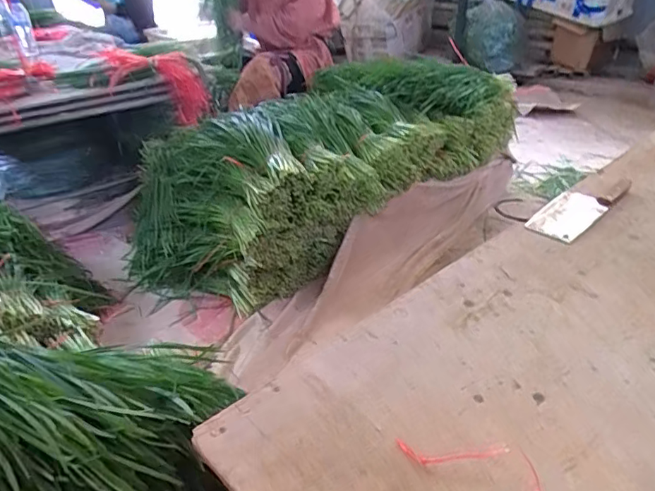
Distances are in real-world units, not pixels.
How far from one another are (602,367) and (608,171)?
2.115 ft

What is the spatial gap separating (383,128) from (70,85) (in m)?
0.872

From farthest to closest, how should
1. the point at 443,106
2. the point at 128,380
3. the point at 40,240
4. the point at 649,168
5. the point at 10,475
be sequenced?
the point at 443,106, the point at 40,240, the point at 649,168, the point at 128,380, the point at 10,475

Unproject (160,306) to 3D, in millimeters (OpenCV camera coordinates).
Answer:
(-453, 166, 1424)

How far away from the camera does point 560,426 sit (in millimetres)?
572

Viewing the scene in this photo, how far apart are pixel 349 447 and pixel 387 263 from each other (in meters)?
1.019

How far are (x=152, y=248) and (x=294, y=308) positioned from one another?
45.6 cm

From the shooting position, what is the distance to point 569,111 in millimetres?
2651

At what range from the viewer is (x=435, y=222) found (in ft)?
5.245

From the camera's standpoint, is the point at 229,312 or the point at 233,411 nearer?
the point at 233,411

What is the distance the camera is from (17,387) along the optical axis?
636 millimetres

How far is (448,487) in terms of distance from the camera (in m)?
0.509

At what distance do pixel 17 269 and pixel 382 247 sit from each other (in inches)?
36.16

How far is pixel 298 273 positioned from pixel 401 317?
696 millimetres

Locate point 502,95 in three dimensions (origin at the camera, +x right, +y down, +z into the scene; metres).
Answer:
(0.544, -0.467, 1.636)

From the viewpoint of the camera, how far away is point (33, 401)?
2.073ft

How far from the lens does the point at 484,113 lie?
1592mm

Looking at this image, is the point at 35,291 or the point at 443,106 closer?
the point at 35,291

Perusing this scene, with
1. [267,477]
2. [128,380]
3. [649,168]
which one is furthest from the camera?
[649,168]

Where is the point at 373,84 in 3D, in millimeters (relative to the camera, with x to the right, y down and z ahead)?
(143, -507, 1652)

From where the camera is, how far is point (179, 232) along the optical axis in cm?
140.7

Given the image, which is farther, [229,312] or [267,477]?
[229,312]

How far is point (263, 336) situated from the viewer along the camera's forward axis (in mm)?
1268
